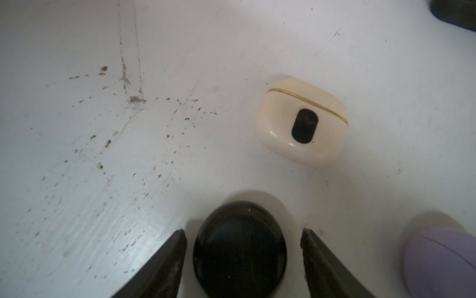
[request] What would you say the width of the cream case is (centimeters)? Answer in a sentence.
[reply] My estimate is 5.1 cm.
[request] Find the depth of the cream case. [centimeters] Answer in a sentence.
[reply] I'd say 9.3 cm.
